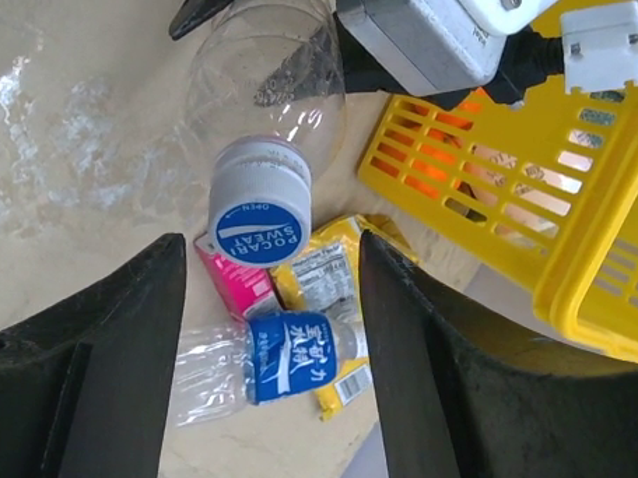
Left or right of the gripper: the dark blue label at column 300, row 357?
Right.
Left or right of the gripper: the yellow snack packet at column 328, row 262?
Right.
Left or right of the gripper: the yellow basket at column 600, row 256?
Right.
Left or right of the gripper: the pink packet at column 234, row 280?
Left.
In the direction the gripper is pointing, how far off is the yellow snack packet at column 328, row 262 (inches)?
Roughly 7.0 in.
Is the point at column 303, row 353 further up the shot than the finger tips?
No.
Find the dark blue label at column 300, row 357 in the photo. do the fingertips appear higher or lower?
Higher.
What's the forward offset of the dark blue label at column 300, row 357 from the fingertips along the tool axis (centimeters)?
Roughly 9.1 cm.
